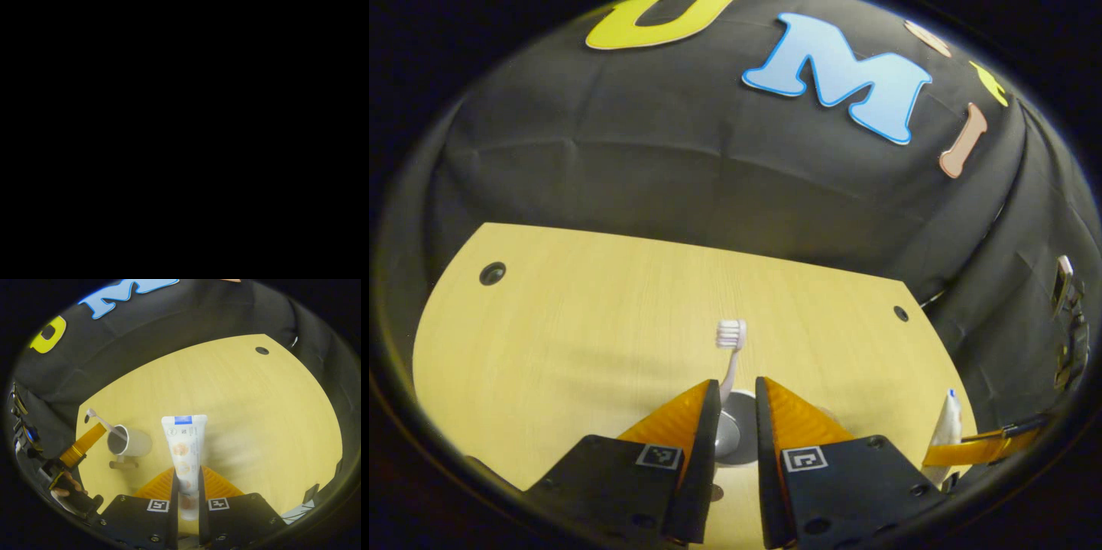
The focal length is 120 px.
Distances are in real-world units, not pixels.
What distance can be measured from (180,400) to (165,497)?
0.299 meters

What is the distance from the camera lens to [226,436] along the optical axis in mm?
271

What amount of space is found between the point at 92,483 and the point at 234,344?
0.852 m

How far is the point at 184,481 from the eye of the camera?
0.376ft

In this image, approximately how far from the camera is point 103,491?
311 mm

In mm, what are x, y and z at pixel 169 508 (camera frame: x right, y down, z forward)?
(-8, 67, 57)

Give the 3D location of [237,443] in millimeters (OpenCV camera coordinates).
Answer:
(130, 73, 255)

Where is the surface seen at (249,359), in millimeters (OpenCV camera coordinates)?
(223, -211, 326)

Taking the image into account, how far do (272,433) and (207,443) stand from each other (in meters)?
0.164

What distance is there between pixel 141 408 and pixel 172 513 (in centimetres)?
36.8

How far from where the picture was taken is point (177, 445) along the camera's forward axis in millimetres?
104

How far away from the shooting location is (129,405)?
16.25 inches

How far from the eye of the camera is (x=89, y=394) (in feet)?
1.974

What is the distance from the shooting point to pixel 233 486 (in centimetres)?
8.4

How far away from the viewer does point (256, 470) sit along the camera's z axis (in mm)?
213

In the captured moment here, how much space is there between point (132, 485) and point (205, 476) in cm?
29.7

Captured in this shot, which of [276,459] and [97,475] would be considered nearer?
[276,459]

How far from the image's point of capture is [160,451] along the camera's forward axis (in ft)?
1.015

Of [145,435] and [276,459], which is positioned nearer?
[276,459]

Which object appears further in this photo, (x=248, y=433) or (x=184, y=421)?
(x=248, y=433)

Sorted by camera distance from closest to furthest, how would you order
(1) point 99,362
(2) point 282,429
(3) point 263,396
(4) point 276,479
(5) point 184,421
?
(5) point 184,421, (4) point 276,479, (2) point 282,429, (3) point 263,396, (1) point 99,362

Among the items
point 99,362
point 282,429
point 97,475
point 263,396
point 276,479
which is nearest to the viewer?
point 276,479

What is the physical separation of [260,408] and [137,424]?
35.3 centimetres
